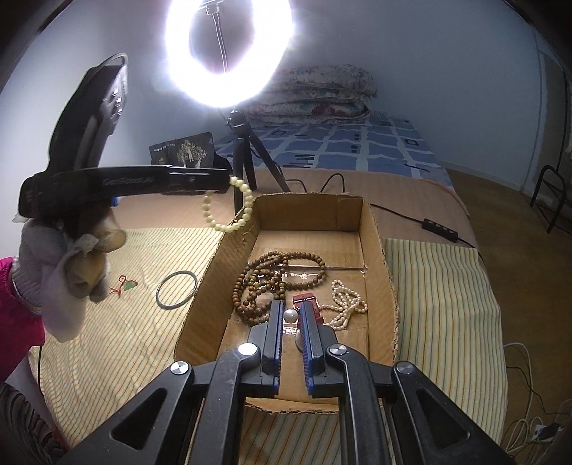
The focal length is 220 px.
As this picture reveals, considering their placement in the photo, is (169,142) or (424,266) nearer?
(424,266)

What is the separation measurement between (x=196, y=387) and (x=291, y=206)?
0.283m

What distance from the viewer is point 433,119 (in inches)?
41.57

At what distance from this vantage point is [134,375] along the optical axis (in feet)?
0.623

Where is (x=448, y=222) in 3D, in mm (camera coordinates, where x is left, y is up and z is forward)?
(-298, 48, 326)

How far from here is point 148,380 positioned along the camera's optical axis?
0.187m

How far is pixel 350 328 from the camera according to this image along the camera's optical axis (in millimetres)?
213

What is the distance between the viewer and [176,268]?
321 mm

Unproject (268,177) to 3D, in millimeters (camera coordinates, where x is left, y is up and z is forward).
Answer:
(48, 174, 522)

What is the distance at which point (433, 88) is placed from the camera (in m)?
0.907

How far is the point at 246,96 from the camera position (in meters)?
0.264

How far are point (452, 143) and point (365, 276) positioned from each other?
1.581 metres

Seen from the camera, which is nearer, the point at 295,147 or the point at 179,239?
the point at 179,239

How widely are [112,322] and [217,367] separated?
0.319 m

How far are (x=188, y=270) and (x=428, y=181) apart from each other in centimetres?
54.8

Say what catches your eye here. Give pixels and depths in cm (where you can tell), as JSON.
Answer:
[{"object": "cream bead bracelet", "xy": [228, 207]}, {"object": "cardboard box", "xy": [372, 230], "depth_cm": 24.8}]

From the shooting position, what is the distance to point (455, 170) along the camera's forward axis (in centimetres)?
122.1

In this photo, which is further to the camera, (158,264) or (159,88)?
(159,88)
